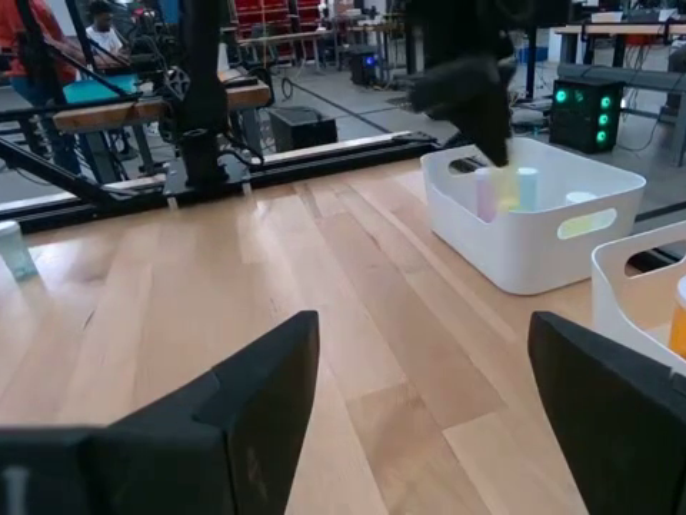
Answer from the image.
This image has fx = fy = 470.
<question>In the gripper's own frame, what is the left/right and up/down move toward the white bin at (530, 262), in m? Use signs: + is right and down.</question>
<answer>(0.111, 0.080)</answer>
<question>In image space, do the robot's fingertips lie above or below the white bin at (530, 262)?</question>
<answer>below</answer>
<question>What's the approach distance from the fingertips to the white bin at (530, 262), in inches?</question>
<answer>10.2</answer>
